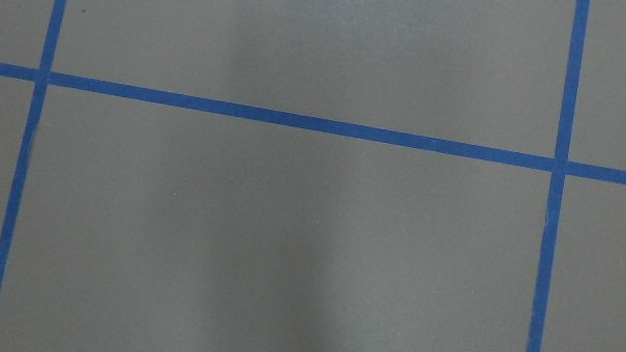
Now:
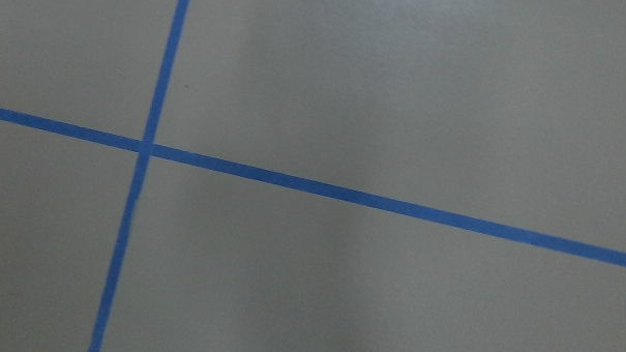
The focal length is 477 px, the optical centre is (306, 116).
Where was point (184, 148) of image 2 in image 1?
[83, 75]
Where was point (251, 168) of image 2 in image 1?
[153, 93]
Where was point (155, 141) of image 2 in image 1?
[53, 69]
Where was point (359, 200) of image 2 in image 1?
[264, 121]
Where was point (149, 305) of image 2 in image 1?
[51, 237]
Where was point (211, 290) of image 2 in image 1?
[114, 218]
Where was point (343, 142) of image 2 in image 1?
[246, 63]
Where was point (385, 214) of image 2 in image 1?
[290, 135]
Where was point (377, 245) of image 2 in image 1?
[282, 166]
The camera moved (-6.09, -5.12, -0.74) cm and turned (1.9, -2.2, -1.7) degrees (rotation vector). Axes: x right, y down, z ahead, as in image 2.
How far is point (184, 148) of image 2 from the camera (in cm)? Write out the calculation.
Same point in image 1: (83, 75)
Lens distortion: small
Corrected for the turn = (83, 75) rotated by (-1.9, 2.2, 1.7) degrees = (107, 85)
Shift in x = 107 - 184 = -77 px
Pixels from centre = 107 - 306 = -199 px
Depth = (focal length * move right - pixels from centre * move ahead) / shift = (477 * (-6.09) - (-199) * (-0.74)) / (-77) = (-2904.93 - 147.26) / (-77) = -3052.19 / (-77) = 39.6 cm
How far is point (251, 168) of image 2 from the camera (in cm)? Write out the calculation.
Same point in image 1: (153, 93)
Lens distortion: small
Corrected for the turn = (153, 93) rotated by (-1.9, 2.2, 1.7) degrees = (174, 105)
Shift in x = 174 - 251 = -77 px
Pixels from centre = 174 - 306 = -132 px
Depth = (focal length * move right - pixels from centre * move ahead) / shift = (477 * (-6.09) - (-132) * (-0.74)) / (-77) = (-2904.93 - 97.68) / (-77) = -3002.61 / (-77) = 39.0 cm
